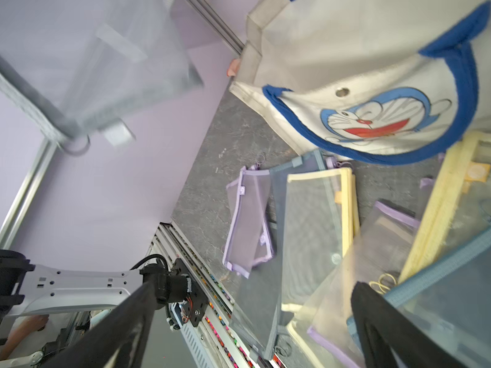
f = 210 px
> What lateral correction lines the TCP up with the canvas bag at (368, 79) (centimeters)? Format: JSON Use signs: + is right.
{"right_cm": 9.6}
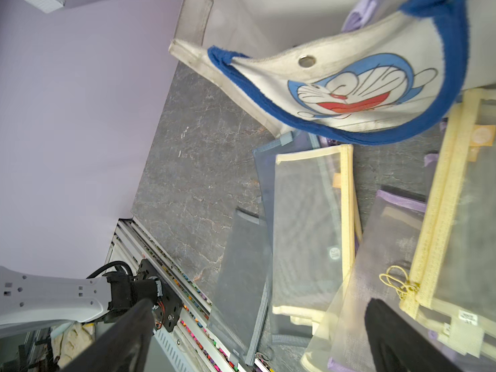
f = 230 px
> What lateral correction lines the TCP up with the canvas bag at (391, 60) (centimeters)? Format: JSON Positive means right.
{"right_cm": 9.9}
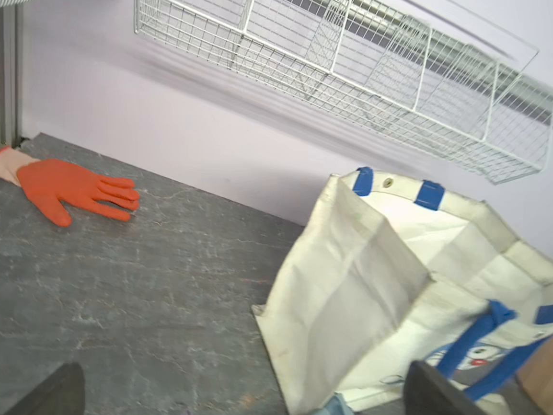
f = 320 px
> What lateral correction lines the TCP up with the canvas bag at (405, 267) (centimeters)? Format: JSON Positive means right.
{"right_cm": 15.3}
